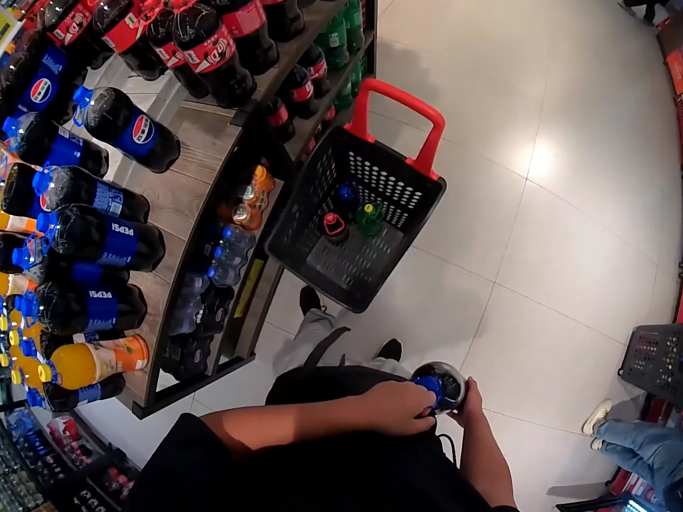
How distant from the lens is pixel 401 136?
5.077 feet

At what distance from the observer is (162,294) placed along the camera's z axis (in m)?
0.595

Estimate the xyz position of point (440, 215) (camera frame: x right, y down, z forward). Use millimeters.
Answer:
(457, -190, 1375)

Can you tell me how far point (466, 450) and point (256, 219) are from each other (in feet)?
2.772

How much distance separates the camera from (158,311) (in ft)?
1.944

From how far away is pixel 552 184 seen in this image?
135.8cm

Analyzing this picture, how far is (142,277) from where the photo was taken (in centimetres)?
61.2

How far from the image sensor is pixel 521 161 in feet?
4.501

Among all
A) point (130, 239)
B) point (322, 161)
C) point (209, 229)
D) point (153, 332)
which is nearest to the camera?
point (130, 239)

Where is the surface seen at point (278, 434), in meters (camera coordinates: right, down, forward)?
(-0.079, 0.206, 0.312)

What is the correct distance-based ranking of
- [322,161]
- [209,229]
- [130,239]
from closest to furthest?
[130,239], [209,229], [322,161]

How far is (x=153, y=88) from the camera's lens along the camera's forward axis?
57.6 centimetres

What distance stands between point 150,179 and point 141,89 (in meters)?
0.247

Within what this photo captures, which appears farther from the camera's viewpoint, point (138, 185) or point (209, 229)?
point (209, 229)

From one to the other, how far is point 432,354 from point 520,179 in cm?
99.4

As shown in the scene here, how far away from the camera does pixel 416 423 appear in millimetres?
358

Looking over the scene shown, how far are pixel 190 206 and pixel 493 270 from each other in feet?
4.243

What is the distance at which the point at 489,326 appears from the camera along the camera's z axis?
1.339m

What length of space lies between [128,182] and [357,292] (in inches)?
38.37

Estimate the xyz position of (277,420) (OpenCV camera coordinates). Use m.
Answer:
(-0.082, 0.195, 0.328)

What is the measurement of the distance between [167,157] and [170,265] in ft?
0.823

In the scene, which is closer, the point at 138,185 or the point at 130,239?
the point at 130,239
